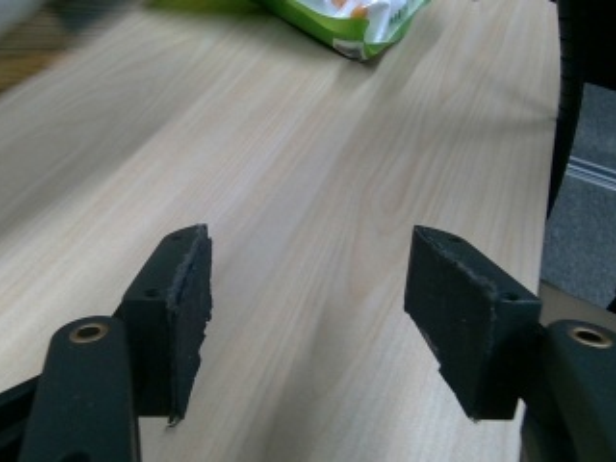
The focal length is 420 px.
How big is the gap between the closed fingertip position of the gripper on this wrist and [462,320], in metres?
0.044

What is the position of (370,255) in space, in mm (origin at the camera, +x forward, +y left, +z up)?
(190, -27, -11)

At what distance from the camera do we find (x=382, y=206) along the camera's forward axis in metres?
0.208

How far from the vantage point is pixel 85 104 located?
0.231 metres

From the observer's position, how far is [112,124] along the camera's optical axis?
0.735 ft

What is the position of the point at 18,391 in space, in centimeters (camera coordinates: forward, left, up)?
(6.0, 4.5, -2.5)

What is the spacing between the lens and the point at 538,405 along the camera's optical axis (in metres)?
0.071

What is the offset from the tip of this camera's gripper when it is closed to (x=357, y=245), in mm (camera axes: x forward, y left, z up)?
(78, -22, 1)

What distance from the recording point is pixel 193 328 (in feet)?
0.274

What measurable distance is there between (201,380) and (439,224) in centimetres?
13.0

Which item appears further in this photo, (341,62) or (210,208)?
(341,62)

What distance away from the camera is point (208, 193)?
201 millimetres

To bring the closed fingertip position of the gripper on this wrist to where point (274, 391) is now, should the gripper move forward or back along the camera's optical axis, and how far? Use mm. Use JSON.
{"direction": "forward", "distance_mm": 35}

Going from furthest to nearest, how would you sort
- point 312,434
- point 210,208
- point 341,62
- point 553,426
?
point 341,62
point 210,208
point 312,434
point 553,426

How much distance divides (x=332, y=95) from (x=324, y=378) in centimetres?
17.4

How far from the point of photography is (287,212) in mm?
199

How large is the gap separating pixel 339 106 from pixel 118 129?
0.129m

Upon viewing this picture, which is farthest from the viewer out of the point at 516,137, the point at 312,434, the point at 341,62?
the point at 341,62

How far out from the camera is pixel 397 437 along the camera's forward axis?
145mm

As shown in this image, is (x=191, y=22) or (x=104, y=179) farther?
(x=191, y=22)

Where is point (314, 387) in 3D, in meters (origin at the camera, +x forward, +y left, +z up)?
(0.151, -0.002, -0.057)

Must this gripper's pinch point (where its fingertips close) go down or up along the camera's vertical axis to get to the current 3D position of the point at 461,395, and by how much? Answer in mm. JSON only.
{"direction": "down", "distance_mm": 24}

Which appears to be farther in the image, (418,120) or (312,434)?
(418,120)

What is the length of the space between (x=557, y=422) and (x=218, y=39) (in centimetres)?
29.2

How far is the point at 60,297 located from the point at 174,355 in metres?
0.118

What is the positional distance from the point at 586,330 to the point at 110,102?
247mm

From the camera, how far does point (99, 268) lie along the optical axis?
0.169m
